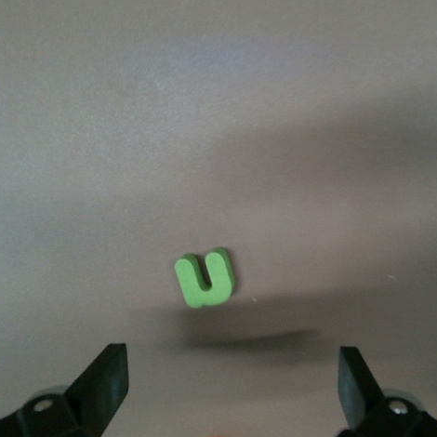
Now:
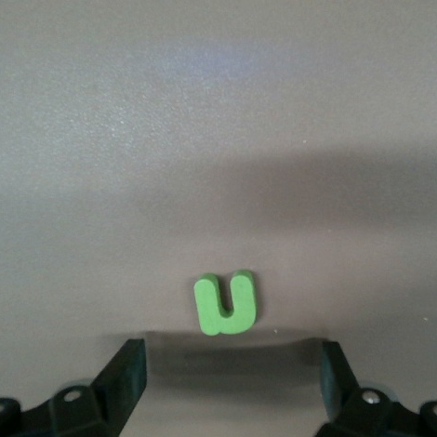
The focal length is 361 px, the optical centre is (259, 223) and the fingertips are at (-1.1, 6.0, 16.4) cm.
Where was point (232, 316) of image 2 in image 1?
[211, 289]
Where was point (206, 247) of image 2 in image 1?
[183, 230]
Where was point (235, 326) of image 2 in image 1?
[215, 298]
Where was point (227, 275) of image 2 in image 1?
[204, 253]
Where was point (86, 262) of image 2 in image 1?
[84, 254]
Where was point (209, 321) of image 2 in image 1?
[192, 295]
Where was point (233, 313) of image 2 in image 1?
[212, 287]
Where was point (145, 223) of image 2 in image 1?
[128, 215]
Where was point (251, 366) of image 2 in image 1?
[236, 333]
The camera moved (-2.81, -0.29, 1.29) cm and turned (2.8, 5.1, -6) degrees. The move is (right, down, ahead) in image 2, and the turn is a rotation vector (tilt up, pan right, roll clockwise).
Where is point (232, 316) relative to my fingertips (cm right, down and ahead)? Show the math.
Match in image 1: (211, 289)
Lens distortion: small
Without the rotation = (211, 289) rotated by (-2.8, -5.1, 6) degrees = (169, 301)
Disparity in x = 169 − 232 = -63 px
Pixels from centre = 169 − 259 = -90 px
Depth = (focal length × move right − pixels from centre × move ahead) / disparity = (361 × (-2.81) − (-90) × 1.29) / (-63) = (-1014.41 − (-116.1)) / (-63) = -898.31 / (-63) = 14.3 cm
Right of the camera = (x − centre x) × depth / focal length = (232 − 259) × 14.3 / 361 = -1.1 cm
Down from the camera = (y − centre y) × depth / focal length = (316 − 223) × 14.3 / 361 = 3.7 cm
From the fingertips = (right, down, depth) − fingertips = (-1.1, 3.7, 14.3) − (-1.1, 6.0, 16.4) = (0.0, -2.3, -2.1) cm
Between the fingers? no
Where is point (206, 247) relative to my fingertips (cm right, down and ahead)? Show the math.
Match in image 1: (183, 230)
Lens distortion: small
Without the rotation = (183, 230) rotated by (-2.8, -5.1, 6) degrees = (147, 238)
Disparity in x = 147 − 206 = -59 px
Pixels from centre = 147 − 259 = -112 px
Depth = (focal length × move right − pixels from centre × move ahead) / disparity = (361 × (-2.81) − (-112) × 1.29) / (-59) = (-1014.41 − (-144.48)) / (-59) = -869.93 / (-59) = 14.7 cm
Right of the camera = (x − centre x) × depth / focal length = (206 − 259) × 14.7 / 361 = -2.2 cm
Down from the camera = (y − centre y) × depth / focal length = (247 − 223) × 14.7 / 361 = 1.0 cm
From the fingertips = (right, down, depth) − fingertips = (-2.2, 1.0, 14.7) − (-1.1, 6.0, 16.4) = (-1.1, -5.0, -1.7) cm
Between the fingers? no
